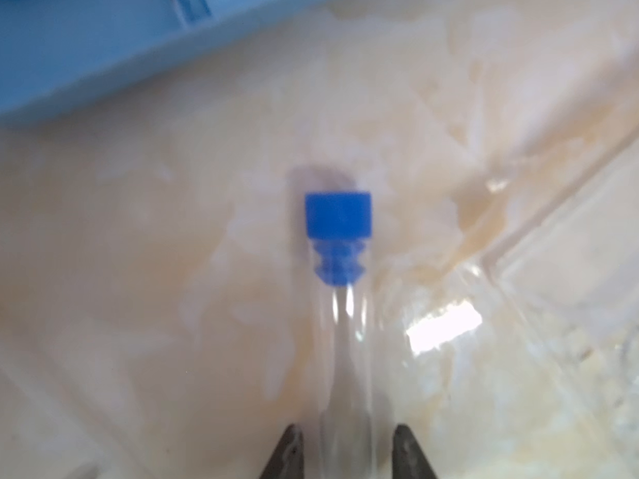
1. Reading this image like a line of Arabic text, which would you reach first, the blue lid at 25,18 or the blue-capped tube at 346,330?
the blue-capped tube
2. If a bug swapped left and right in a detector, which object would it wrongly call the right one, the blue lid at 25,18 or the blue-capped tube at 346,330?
the blue lid
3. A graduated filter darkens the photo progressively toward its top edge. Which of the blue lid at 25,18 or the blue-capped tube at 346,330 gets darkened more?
the blue lid
